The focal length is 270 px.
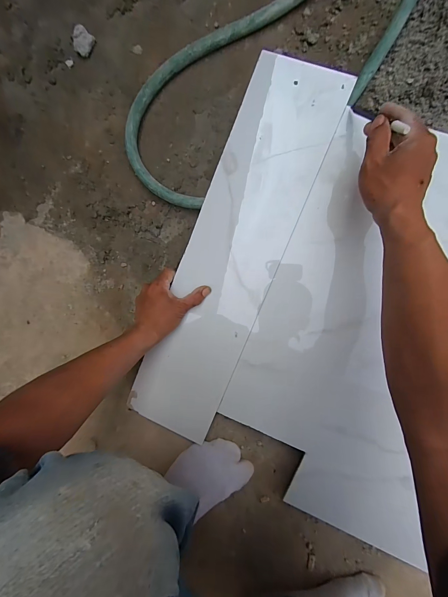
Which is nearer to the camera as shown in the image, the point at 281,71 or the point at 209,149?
the point at 281,71

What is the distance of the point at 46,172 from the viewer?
501 millimetres

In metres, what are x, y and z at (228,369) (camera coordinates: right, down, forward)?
(0.007, 0.116, 0.445)

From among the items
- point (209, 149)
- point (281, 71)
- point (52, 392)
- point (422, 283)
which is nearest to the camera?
point (422, 283)

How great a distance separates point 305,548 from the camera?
0.487 meters

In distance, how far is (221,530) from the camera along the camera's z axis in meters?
0.484

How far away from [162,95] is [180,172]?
0.131m

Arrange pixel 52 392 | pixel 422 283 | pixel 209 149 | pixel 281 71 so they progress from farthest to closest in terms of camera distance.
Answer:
pixel 209 149, pixel 281 71, pixel 52 392, pixel 422 283

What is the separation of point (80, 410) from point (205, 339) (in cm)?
20.0

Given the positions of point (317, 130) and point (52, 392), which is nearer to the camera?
point (52, 392)

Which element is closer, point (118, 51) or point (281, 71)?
point (281, 71)

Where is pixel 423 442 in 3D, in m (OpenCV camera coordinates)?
(0.151, 0.109, 0.207)

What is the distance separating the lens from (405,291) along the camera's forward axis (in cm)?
25.3

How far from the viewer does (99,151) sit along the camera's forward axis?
1.599 feet

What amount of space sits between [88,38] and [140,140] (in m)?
0.199

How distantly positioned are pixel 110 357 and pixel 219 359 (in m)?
0.170

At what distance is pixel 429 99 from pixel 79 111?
574mm

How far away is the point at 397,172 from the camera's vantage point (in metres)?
0.273

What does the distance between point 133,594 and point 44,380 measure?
0.236 meters

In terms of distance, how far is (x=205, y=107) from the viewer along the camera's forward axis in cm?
46.1

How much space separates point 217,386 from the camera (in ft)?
1.482

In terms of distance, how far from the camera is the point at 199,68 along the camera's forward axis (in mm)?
459

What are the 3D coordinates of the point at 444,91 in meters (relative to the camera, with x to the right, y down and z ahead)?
(0.322, -0.304, 0.400)
